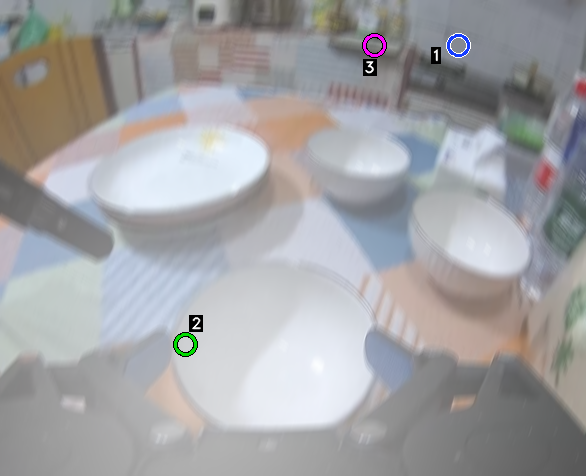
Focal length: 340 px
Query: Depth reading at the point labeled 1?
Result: 1.34 meters
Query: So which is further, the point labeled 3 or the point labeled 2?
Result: The point labeled 3
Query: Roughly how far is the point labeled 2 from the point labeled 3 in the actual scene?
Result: 1.38 meters
